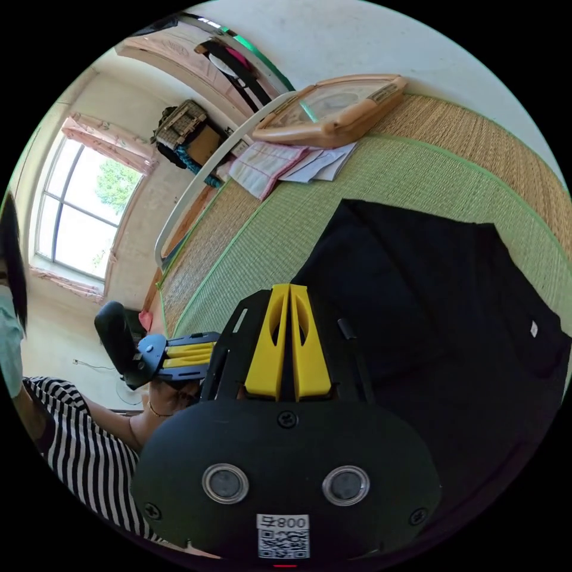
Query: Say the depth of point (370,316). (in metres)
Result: around 0.222 m
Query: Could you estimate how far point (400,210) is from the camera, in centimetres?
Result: around 22.0 cm
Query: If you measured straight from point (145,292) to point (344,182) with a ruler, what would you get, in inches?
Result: around 178.0 in
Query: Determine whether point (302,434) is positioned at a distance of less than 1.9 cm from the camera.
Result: no
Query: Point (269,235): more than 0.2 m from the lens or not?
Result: yes
